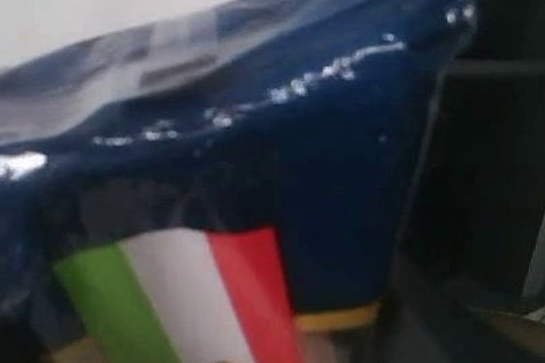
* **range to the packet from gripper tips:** 3 cm
